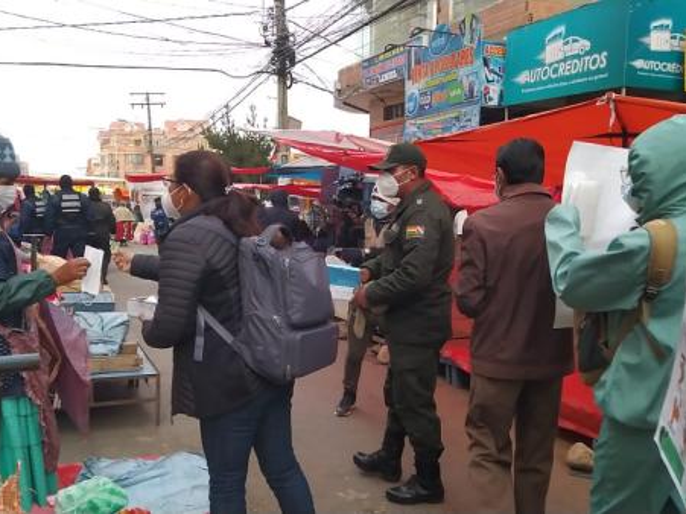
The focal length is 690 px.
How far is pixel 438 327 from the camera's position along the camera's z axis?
12.0ft

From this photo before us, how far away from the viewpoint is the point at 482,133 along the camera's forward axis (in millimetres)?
4720

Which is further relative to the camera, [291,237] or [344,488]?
[344,488]

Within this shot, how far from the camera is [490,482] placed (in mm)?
3029

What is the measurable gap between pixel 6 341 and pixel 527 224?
2152 mm

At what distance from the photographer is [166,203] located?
3.04 metres

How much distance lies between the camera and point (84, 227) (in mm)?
10434

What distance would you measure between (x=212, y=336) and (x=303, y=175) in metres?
13.1

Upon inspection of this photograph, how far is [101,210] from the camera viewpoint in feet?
37.8

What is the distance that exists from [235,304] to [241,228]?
286mm

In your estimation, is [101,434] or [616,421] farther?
[101,434]

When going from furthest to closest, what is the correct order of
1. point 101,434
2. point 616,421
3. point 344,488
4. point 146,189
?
point 146,189 > point 101,434 > point 344,488 > point 616,421

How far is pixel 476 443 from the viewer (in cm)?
307

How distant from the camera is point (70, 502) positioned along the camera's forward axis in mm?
3148

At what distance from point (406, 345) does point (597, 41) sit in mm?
7099

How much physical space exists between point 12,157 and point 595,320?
226cm

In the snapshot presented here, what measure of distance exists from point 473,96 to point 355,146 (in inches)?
190

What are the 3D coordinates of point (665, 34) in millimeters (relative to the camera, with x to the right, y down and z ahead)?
(4240, -2931, 8895)

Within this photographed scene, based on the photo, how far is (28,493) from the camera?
9.14 ft

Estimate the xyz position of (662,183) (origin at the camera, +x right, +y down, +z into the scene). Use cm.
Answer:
(89, -21, 188)

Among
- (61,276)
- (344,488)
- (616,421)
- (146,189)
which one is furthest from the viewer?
(146,189)

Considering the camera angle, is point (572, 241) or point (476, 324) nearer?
point (572, 241)

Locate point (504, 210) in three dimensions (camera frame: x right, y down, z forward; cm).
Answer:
(72, -21, 304)
